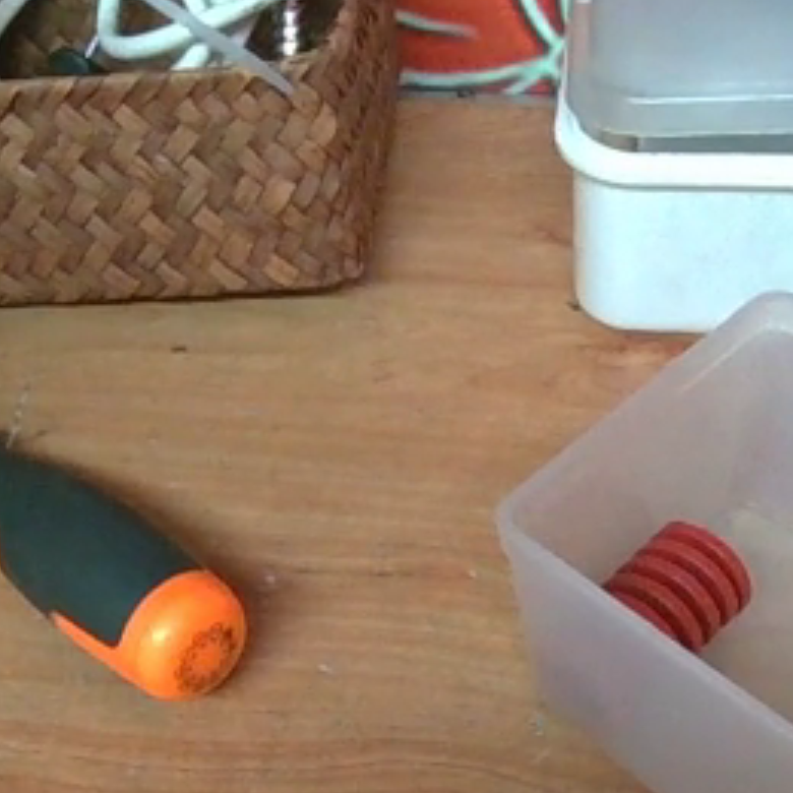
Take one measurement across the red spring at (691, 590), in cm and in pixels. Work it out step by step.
True size: about 2.8 cm
Endpoints: (645, 544), (724, 624)
Apparent size = sqrt((724 - 645)^2 + (624 - 544)^2) = 112 px
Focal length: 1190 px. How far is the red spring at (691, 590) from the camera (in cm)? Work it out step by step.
Distance = focal length * true size / apparent size = 1190 * 2.8 / 112 = 29.8 cm
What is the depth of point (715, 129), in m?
0.333
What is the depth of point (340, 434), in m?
0.378
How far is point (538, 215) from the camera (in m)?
0.447
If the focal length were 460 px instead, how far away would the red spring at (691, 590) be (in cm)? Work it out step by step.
Distance = focal length * true size / apparent size = 460 * 2.8 / 112 = 11.5 cm
